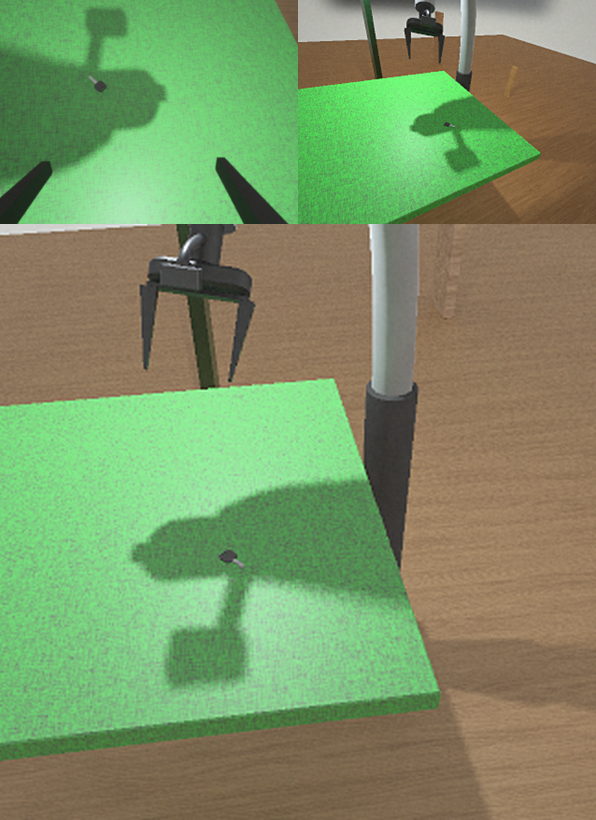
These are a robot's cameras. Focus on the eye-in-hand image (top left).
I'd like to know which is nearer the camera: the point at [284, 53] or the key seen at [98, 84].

Between the point at [284, 53] and the key seen at [98, 84], the one more in the foreground is the key seen at [98, 84].

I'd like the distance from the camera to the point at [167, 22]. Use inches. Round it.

The point at [167, 22] has a depth from the camera of 15 in.

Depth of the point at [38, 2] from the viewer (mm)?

The camera is separated from the point at [38, 2] by 328 mm.

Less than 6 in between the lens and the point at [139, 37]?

No.

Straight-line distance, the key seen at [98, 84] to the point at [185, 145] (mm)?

Between the key seen at [98, 84] and the point at [185, 145], the distance is 196 mm.

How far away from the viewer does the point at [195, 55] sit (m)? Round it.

Measured from the camera, the point at [195, 55] is 0.36 m away.

